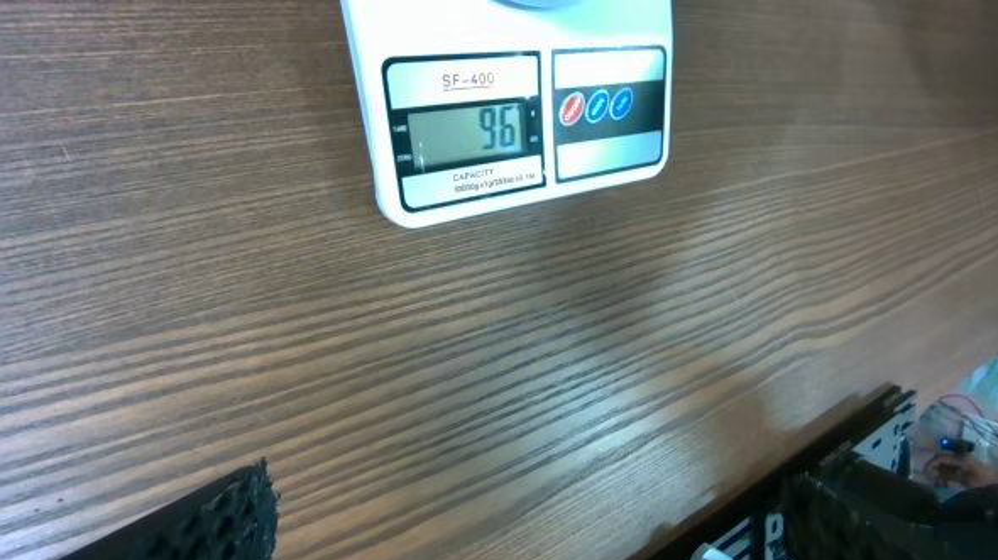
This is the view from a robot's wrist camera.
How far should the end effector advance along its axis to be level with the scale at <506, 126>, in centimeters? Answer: About 16.1 centimeters along the axis.
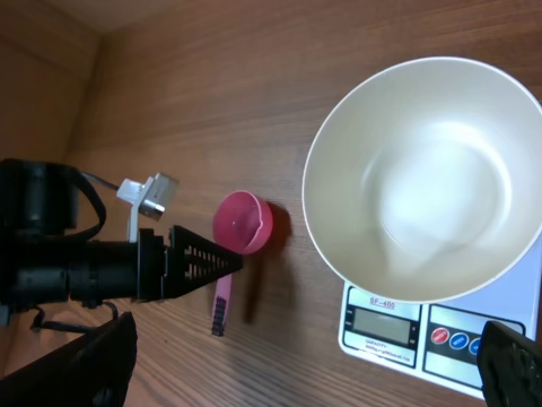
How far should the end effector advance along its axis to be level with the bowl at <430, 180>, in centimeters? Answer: About 21.2 centimeters along the axis.
